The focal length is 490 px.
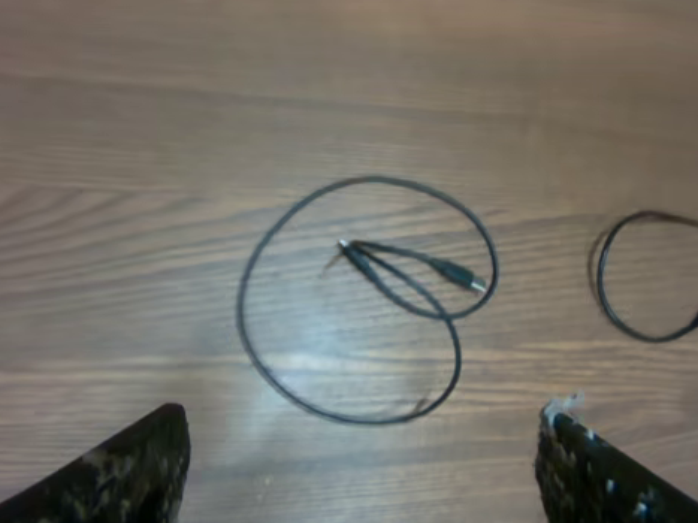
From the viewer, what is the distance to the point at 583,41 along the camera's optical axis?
0.505m

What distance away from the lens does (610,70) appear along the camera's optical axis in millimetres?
503

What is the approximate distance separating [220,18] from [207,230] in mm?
191

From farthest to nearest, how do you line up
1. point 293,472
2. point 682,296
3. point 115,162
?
1. point 682,296
2. point 115,162
3. point 293,472

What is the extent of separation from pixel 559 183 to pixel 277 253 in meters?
0.273

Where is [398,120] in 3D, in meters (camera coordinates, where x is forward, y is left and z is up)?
(0.428, -0.044, 0.125)

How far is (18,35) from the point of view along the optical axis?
0.376 meters

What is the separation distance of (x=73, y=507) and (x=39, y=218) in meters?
0.340

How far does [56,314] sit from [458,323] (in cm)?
29.0

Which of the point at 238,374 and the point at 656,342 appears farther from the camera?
the point at 656,342

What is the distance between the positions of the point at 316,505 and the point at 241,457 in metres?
0.061

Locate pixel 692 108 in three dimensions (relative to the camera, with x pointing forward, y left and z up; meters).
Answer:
(0.515, -0.380, 0.169)

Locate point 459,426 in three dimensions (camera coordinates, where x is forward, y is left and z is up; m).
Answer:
(0.368, -0.085, -0.127)

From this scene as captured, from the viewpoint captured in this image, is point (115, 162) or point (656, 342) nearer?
point (115, 162)

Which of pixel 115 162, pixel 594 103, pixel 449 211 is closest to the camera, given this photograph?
pixel 115 162

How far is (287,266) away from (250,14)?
22.9 cm

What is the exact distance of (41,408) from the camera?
31.4 cm

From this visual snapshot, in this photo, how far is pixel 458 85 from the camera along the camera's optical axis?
17.84 inches

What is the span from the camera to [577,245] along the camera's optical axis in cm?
43.4

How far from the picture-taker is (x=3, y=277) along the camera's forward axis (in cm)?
33.0

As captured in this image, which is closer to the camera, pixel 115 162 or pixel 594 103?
pixel 115 162

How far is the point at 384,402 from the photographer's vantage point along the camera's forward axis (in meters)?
0.361

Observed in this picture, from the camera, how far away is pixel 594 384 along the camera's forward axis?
40.1cm
